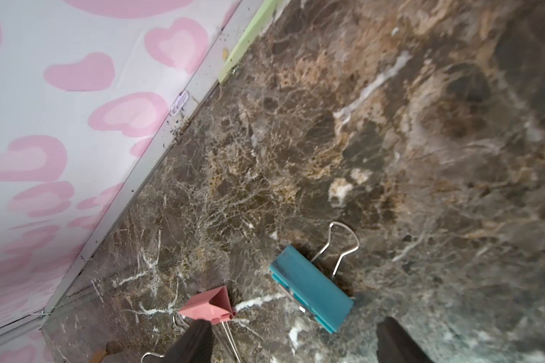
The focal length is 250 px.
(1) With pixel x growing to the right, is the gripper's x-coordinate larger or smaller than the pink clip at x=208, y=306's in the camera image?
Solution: Larger
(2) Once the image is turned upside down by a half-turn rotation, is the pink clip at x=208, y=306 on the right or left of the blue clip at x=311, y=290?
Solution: Right
